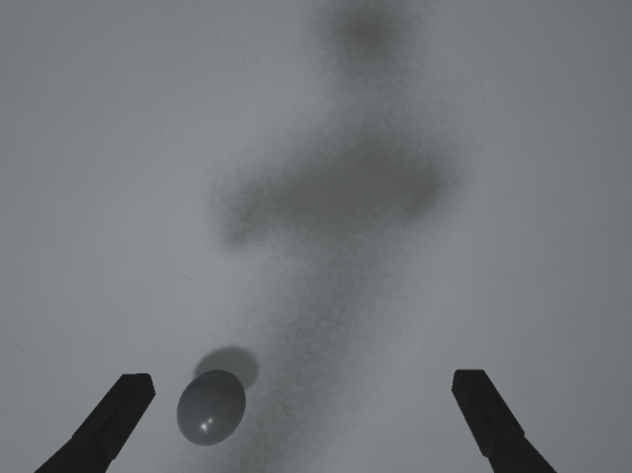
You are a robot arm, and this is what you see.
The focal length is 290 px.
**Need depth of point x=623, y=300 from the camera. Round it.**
29cm

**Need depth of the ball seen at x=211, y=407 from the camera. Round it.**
18cm

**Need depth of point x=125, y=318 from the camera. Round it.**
19cm

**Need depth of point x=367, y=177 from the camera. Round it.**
20cm

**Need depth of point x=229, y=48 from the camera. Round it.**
16cm

